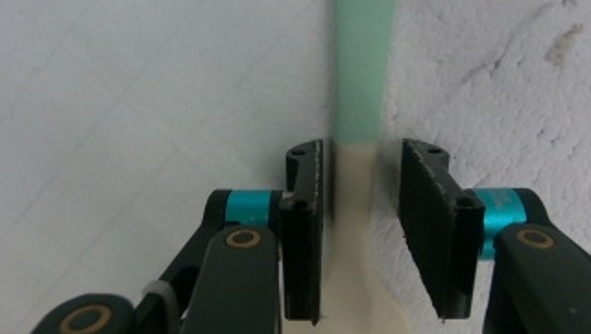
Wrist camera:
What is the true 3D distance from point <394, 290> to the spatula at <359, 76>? 6 centimetres
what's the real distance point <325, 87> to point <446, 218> 5 centimetres
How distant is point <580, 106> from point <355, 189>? 6 centimetres
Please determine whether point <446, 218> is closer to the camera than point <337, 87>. yep
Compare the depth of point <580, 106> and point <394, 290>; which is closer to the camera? point <580, 106>
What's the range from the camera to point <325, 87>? 10 centimetres
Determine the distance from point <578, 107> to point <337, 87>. 6 centimetres
